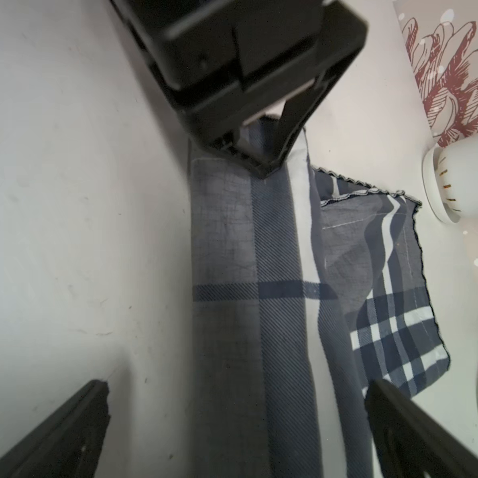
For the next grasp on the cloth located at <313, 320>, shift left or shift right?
right
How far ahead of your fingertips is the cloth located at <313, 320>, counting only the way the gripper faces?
roughly 4.1 cm
